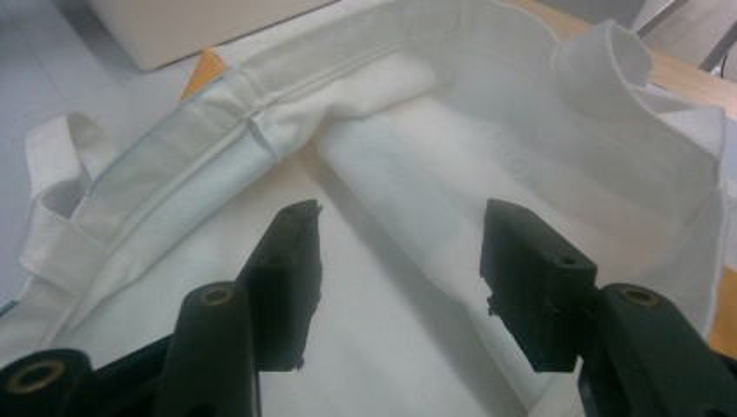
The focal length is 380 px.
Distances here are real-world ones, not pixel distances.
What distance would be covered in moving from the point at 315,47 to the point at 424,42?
0.227 feet

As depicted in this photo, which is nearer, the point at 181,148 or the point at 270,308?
the point at 270,308

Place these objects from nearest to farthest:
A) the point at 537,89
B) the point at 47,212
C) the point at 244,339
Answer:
1. the point at 244,339
2. the point at 47,212
3. the point at 537,89

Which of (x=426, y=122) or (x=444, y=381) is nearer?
(x=444, y=381)

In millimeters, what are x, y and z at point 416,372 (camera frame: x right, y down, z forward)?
(22, 75, 171)

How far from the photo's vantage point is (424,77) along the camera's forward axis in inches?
9.49

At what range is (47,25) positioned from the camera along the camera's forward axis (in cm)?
36.3

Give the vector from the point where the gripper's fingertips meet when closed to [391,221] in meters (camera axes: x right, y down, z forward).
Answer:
(0.004, 0.000, 0.084)

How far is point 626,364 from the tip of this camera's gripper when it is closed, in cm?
6.6

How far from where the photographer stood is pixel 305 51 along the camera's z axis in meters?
0.20

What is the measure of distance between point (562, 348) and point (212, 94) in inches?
7.21

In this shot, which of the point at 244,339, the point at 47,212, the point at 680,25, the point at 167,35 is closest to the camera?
the point at 244,339

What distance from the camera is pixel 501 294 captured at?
0.09 m

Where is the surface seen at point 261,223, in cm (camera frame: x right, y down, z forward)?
(-6.2, 0.9, 21.9)

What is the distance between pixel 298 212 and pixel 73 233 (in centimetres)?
13.2

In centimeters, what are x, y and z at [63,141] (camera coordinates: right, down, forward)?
(-16.5, -3.6, 20.3)

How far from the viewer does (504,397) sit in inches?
6.58

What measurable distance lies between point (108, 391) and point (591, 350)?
8.3 cm

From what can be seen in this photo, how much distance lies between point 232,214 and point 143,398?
16.6 centimetres

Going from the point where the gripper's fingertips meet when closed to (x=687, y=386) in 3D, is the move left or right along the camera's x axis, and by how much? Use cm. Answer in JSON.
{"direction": "right", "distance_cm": 3.2}

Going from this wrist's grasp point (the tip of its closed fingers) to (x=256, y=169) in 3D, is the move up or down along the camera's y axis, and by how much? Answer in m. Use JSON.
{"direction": "up", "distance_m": 0.028}

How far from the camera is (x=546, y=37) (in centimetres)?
19.0

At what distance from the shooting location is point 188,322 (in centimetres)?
6.1

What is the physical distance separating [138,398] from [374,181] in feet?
0.52

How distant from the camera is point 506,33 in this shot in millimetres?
208

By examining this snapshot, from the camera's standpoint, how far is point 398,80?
0.766ft
